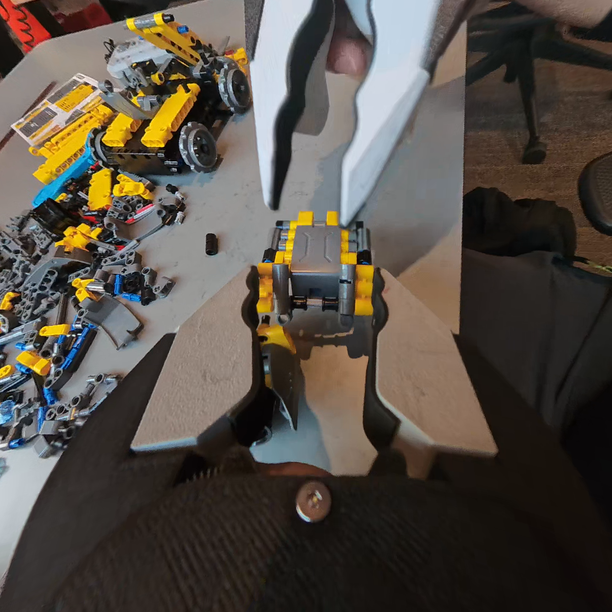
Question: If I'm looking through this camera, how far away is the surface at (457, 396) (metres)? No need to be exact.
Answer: About 0.07 m.

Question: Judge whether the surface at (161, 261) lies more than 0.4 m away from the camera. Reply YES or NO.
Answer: NO.

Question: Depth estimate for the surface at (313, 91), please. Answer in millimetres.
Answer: About 149 mm.

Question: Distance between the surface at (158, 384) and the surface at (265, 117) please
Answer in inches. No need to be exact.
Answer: About 5 in.

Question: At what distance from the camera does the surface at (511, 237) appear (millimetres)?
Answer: About 427 mm.

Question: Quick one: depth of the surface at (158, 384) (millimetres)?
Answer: About 77 mm.

